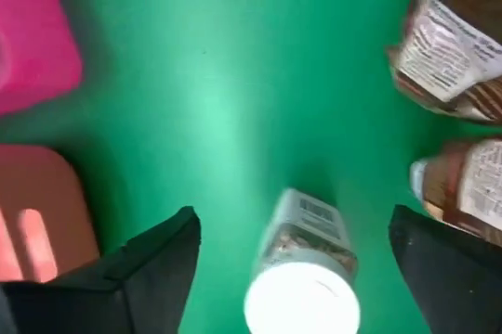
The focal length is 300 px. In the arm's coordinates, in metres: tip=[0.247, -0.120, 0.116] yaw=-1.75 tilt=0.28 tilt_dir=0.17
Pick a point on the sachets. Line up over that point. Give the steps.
Sachets: pixel (487, 194)
Spot straight below the gripper: (296, 182)
Error right in the image ≈ 0.096 m
Error up in the image ≈ 0.003 m
Image right, in the arm's axes = (cos(yaw), sin(yaw)) = (cos(-1.75), sin(-1.75)) = (-0.178, -0.984)
Image up, in the arm's axes = (-sin(yaw), cos(yaw)) = (0.984, -0.178)
Move = error right · image right + error up · image up = 0.096 · (-0.178, -0.984) + 0.003 · (0.984, -0.178) = (-0.014, -0.095) m
Target = tip + move = (0.247, -0.120) + (-0.014, -0.095) = (0.233, -0.215) m
Distance to move = √((-0.014)² + (-0.095)²) = 0.096 m
Lined up before moving (within 0.02 m)? 0.096 ≥ 0.02, so no
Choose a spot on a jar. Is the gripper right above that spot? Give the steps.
Jar: pixel (302, 269)
Spot straight below the gripper: (296, 182)
Error right in the image ≈ 0.004 m
Error up in the image ≈ -0.021 m
Image right, in the arm's axes = (cos(yaw), sin(yaw)) = (cos(-1.75), sin(-1.75)) = (-0.178, -0.984)
Image up, in the arm's axes = (-sin(yaw), cos(yaw)) = (0.984, -0.178)
Move = error right · image right + error up · image up = 0.004 · (-0.178, -0.984) + (-0.021) · (0.984, -0.178) = (-0.021, 0.000) m
Target = tip + move = (0.247, -0.120) + (-0.021, 0.000) = (0.226, -0.120) m
Distance to move = √((-0.021)² + 0.000²) = 0.021 m
Lined up (within 0.02 m)? 0.021 ≥ 0.02, so no
